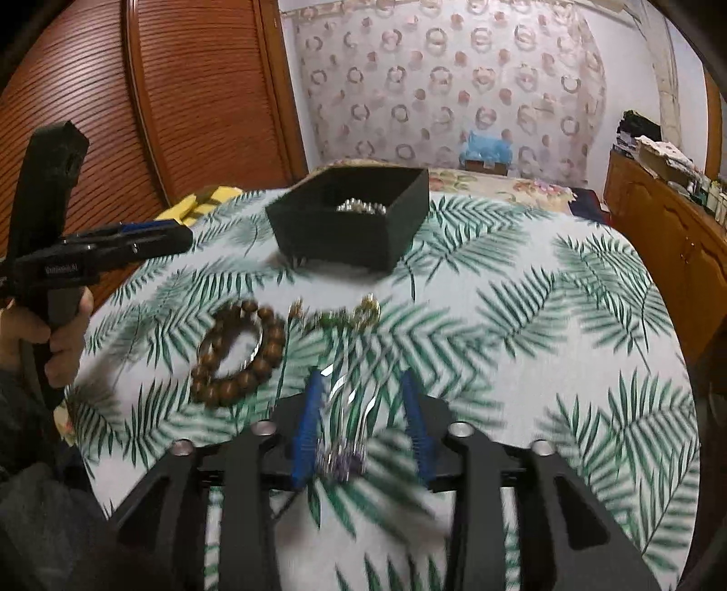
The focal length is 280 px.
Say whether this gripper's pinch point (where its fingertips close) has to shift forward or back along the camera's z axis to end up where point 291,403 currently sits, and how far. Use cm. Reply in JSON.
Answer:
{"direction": "back", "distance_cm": 3.8}

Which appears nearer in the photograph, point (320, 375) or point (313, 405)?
point (313, 405)

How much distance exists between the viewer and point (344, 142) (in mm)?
2028

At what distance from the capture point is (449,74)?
1.370 metres

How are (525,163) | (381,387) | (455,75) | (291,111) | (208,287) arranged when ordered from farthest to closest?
1. (291,111)
2. (525,163)
3. (455,75)
4. (208,287)
5. (381,387)

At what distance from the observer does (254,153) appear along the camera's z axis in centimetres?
109.2

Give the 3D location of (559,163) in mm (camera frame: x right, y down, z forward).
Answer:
(1408, -1020, 1432)

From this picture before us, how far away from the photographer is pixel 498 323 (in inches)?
7.14

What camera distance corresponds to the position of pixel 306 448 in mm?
74

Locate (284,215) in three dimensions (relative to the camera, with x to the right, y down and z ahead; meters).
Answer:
(-0.072, -0.084, 0.243)

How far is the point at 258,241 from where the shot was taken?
320 mm

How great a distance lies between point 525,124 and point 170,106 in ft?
6.748

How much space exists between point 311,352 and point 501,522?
0.524ft

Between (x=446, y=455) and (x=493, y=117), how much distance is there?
7.106 ft

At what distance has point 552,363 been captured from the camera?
0.150 metres

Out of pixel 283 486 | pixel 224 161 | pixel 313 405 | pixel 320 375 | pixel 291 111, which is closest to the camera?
pixel 283 486

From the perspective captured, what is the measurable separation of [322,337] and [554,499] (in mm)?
172

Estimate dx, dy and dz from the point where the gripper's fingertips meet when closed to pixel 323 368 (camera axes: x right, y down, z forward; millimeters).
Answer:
(-26, 3, 47)

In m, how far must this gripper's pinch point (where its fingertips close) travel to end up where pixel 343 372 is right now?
0.046

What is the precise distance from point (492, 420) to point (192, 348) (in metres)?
0.228

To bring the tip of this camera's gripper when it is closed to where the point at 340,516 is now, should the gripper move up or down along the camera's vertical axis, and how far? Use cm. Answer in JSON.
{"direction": "down", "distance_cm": 6.6}

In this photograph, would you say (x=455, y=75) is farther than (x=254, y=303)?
Yes

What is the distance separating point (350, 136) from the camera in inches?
77.75

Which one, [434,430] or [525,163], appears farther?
[525,163]

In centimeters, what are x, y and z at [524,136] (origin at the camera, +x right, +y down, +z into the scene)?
(114.0, -120.2, 145.6)

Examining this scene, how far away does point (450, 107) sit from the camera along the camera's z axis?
5.100 ft

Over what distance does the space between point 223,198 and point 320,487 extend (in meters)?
0.824
